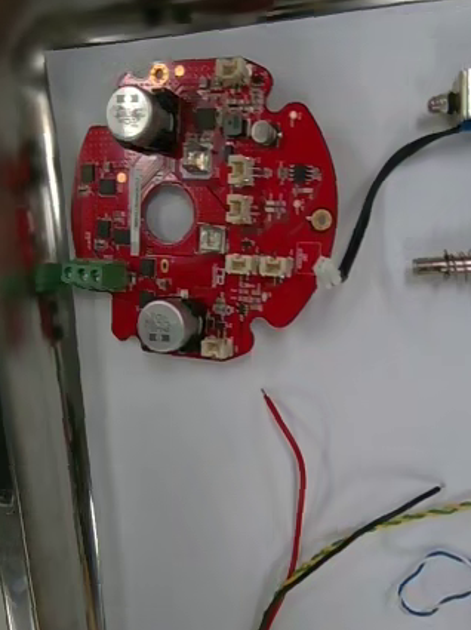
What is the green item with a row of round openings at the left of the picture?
A screw terminal block
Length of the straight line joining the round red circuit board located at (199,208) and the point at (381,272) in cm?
6 centimeters
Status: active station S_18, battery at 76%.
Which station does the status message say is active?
The active station is S_18.
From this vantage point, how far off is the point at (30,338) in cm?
19 centimeters
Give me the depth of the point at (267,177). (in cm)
18 centimeters
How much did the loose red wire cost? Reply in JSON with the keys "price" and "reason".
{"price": null, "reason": "The photo does not show what the wire cost."}
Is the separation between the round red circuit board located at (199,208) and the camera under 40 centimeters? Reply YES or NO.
YES
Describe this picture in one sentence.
A red circuit board with electronic components lies on a white surface beside loose wires and metal parts, with a shiny metal frame along the edge.
